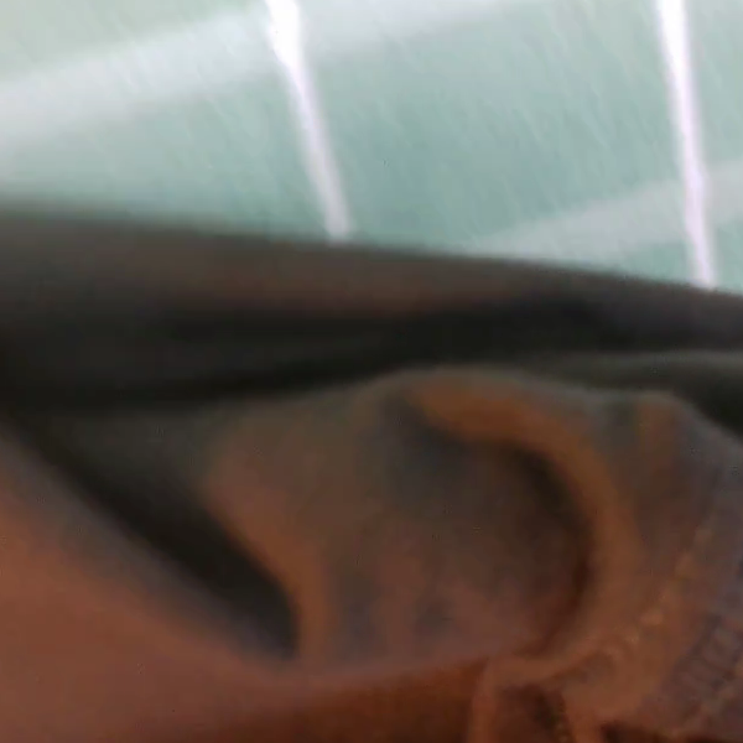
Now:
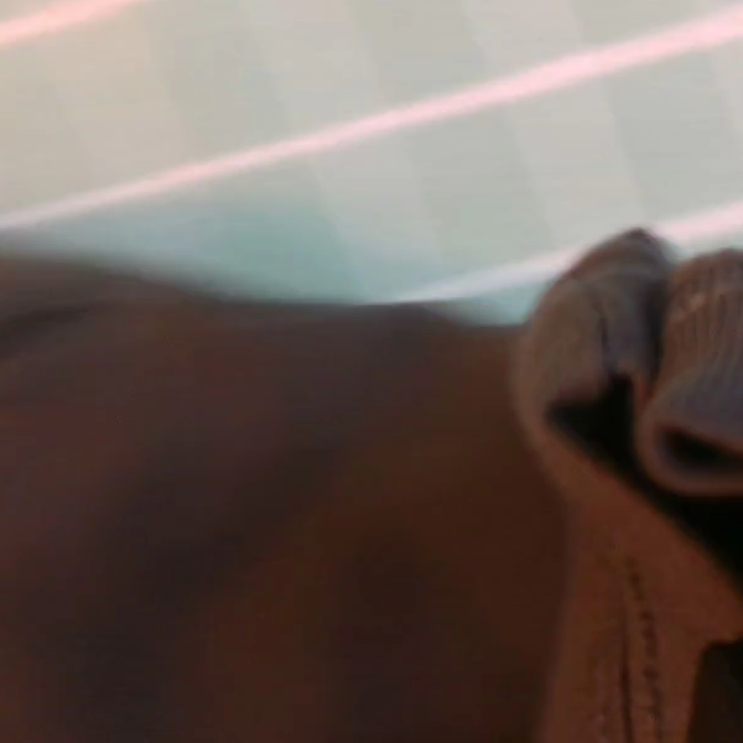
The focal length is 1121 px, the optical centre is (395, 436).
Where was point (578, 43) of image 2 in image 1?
out of view
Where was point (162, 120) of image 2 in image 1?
out of view
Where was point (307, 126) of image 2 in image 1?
out of view
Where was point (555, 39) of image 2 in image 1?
out of view
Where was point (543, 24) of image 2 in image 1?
out of view
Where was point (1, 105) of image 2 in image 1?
out of view
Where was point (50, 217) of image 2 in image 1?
out of view
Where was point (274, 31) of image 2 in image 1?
out of view
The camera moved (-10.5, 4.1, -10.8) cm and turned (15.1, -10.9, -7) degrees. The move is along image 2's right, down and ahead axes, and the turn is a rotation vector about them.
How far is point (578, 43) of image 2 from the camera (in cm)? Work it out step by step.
Match in image 1: out of view, so can't triangulate
Estimated depth ≈ 22.0 cm
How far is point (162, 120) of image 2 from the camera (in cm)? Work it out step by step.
Match in image 1: out of view, so can't triangulate
Estimated depth ≈ 23.3 cm
